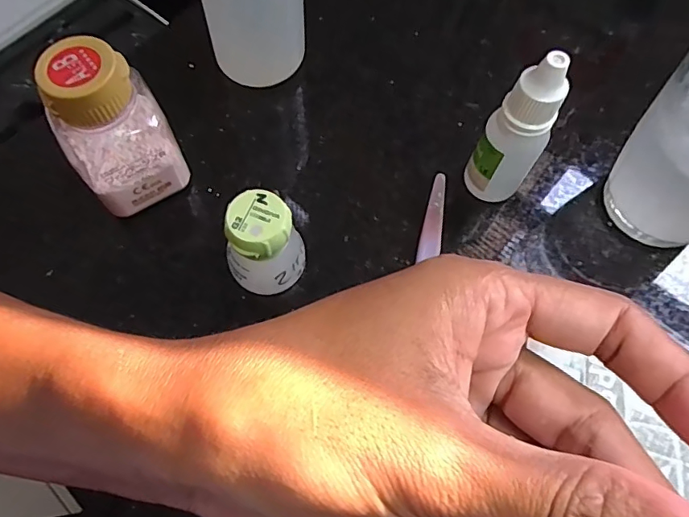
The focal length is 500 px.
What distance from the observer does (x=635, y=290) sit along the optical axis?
0.22m

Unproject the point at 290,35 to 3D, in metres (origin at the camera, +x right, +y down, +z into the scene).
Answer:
(-0.026, -0.107, 0.238)

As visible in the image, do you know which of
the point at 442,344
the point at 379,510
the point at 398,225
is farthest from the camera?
the point at 398,225

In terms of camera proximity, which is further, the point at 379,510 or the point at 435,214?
the point at 435,214

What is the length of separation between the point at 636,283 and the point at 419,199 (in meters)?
0.10

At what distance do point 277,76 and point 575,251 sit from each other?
165mm

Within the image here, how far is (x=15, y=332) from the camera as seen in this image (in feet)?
0.44

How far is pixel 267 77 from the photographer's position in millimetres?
248

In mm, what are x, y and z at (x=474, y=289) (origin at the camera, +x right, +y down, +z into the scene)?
(33, 8, 130)

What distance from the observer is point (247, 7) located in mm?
220

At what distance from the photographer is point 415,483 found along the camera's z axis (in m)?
0.10

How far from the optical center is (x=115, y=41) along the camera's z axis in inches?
12.75

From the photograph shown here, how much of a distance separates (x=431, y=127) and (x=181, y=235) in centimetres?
13.9

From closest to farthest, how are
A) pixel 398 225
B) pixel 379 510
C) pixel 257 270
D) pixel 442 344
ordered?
pixel 379 510
pixel 442 344
pixel 257 270
pixel 398 225

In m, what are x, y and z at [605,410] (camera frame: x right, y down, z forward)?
(0.066, 0.039, 0.132)

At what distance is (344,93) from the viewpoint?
26.0cm

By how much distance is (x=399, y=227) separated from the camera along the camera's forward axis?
0.23 meters

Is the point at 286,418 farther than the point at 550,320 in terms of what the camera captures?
No

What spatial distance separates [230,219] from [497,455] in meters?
0.12

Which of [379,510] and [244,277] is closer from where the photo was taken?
[379,510]

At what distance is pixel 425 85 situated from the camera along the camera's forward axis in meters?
0.27

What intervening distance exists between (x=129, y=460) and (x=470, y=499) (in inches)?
3.09

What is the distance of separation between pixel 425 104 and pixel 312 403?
19.4cm
